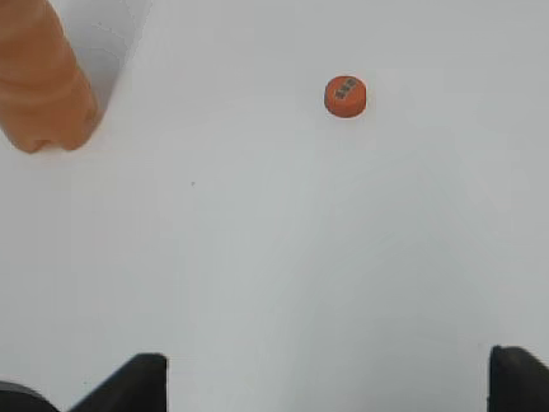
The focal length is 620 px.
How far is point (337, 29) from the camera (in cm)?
48.2
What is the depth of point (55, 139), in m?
0.394
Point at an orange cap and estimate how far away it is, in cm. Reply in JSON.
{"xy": [345, 96], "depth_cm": 42.8}
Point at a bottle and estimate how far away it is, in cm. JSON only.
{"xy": [6, 31], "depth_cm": 32.5}
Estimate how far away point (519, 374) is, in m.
0.105
